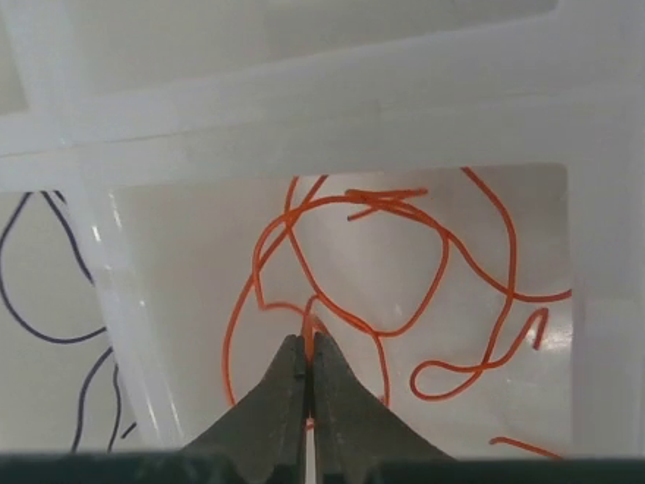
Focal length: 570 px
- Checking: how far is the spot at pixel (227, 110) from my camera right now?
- ~0.118 m
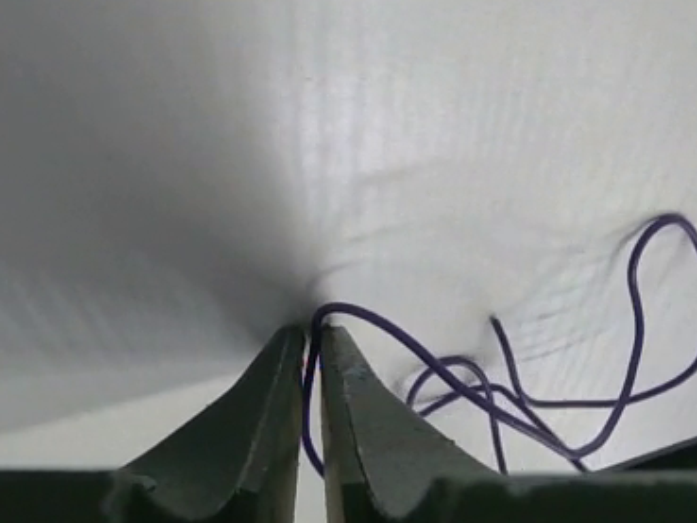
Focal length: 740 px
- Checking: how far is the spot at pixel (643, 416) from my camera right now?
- ~0.213 m
